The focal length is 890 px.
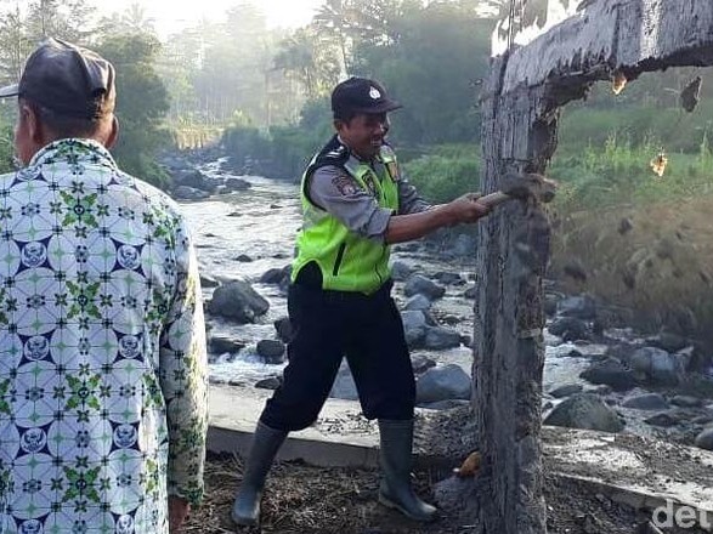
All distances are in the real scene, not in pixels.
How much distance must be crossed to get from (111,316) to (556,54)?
6.39 ft

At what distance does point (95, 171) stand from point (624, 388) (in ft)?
30.3

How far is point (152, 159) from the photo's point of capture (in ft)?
110

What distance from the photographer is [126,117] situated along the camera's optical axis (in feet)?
102

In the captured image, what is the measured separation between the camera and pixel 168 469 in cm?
207

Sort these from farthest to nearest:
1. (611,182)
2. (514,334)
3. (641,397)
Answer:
(611,182)
(641,397)
(514,334)

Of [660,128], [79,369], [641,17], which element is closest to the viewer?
[79,369]

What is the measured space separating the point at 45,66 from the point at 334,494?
2739mm

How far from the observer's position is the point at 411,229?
3.24m

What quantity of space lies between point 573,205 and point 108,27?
34.6 m

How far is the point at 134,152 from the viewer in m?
31.0

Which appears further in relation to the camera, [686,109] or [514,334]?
[514,334]

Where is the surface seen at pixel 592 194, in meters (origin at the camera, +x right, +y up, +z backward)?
(4.20, 1.29, -15.94)

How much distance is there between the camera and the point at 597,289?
13.9m

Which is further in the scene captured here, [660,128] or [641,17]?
[660,128]

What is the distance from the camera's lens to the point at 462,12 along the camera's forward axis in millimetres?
33993

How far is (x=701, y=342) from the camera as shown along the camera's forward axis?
1143 centimetres

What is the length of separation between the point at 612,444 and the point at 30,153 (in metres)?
3.46

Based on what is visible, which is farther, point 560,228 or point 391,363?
point 560,228

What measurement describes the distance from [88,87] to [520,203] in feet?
6.27

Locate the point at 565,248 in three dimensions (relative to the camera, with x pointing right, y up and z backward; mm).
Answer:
(3225, 291, -13793)

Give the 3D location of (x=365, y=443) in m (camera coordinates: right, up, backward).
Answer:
(0.04, -0.87, -4.38)

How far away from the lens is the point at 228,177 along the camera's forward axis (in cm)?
3927
